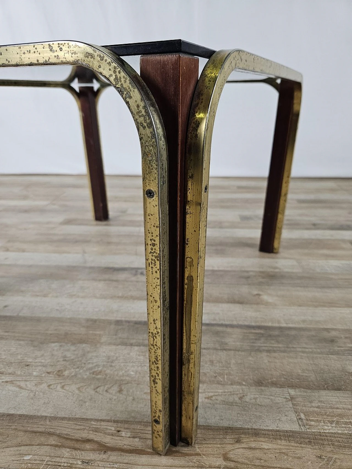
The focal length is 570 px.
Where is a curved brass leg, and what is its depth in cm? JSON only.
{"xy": [198, 208], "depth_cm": 56.3}
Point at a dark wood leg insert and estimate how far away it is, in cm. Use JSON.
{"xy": [174, 116], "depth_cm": 54.4}
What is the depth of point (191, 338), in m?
0.623
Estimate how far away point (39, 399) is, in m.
0.755
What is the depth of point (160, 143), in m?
0.529
